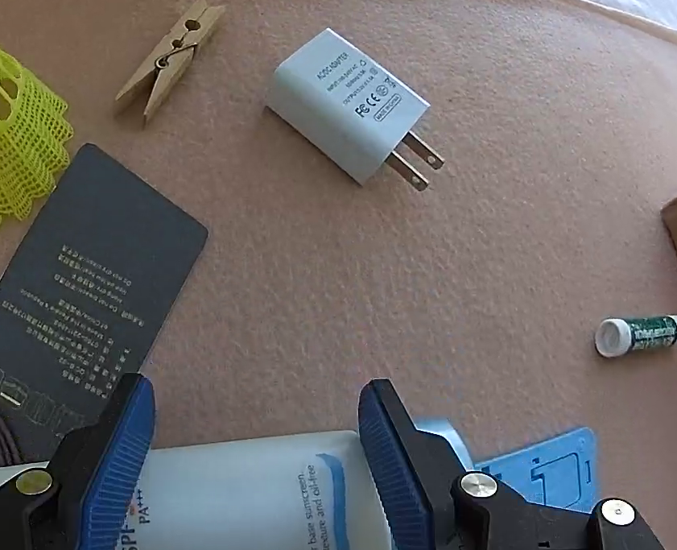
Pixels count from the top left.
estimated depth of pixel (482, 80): 19.9 centimeters
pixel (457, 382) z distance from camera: 15.2 centimeters
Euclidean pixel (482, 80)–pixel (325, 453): 16.8 centimeters
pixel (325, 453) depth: 10.8 centimeters
